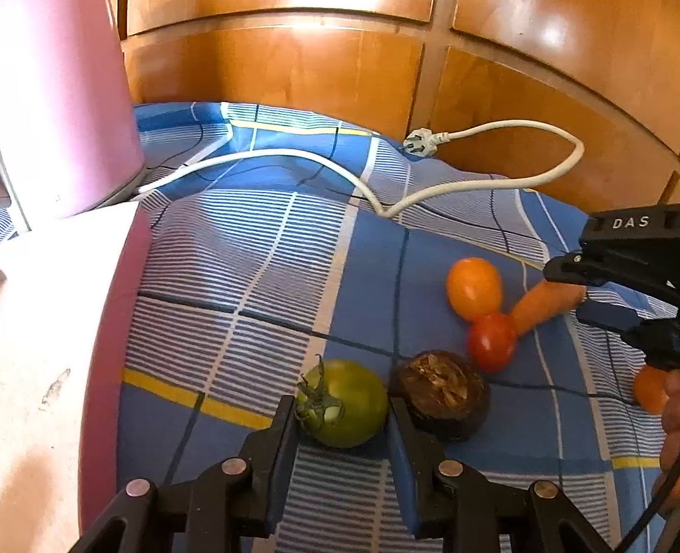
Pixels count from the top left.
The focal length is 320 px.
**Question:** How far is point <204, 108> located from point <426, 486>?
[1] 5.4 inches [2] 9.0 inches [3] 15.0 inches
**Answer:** [3] 15.0 inches

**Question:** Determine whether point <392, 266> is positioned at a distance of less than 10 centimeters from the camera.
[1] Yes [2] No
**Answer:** [2] No

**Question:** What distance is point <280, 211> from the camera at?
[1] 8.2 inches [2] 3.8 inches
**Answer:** [1] 8.2 inches

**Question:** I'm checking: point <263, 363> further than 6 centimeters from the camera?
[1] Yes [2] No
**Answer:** [1] Yes

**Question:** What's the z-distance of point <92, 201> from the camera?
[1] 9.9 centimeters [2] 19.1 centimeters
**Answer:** [2] 19.1 centimeters

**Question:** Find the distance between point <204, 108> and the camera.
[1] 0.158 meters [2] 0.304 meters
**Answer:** [2] 0.304 meters

